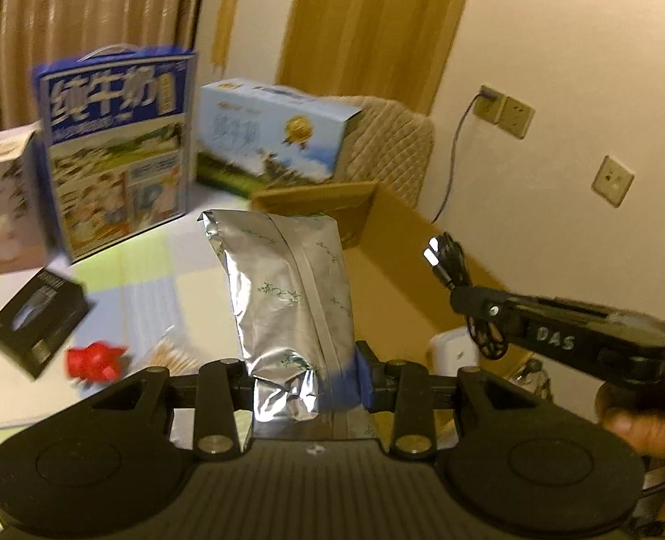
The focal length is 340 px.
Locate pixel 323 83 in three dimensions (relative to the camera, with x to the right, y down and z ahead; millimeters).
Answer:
(-16, -417, 676)

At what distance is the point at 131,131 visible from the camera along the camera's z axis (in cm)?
36.9

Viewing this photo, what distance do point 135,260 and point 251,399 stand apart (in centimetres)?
43.2

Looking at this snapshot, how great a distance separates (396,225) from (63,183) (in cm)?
47.8

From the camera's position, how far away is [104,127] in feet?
1.084

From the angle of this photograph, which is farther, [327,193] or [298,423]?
[327,193]

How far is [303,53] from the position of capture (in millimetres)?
601

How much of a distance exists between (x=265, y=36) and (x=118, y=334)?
0.678 meters

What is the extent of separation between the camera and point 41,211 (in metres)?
0.339

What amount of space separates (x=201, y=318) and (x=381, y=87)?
70.5 cm

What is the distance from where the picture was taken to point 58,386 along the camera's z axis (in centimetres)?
26.4

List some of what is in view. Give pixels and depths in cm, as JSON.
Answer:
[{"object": "red toy", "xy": [95, 361], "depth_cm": 27.0}, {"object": "black box", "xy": [36, 316], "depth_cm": 27.0}, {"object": "silver foil pouch", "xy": [288, 291], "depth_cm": 12.7}, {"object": "checked tablecloth", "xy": [143, 286], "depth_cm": 40.8}]

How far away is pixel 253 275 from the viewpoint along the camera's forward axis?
125mm

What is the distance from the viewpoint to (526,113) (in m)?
0.684

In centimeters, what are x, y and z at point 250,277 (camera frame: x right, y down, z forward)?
(-3.1, 0.3, 12.5)

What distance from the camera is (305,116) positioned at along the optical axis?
505 mm

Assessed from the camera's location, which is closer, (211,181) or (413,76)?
(211,181)

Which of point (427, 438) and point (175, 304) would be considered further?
point (175, 304)
